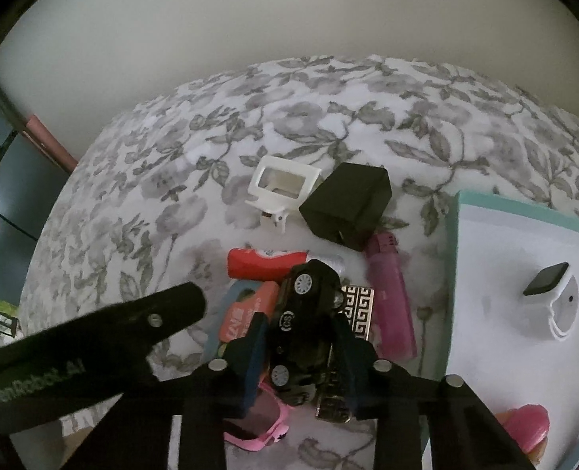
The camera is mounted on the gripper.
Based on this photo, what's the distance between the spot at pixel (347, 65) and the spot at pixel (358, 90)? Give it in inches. 3 inches
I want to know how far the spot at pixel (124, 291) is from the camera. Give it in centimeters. 20 centimeters
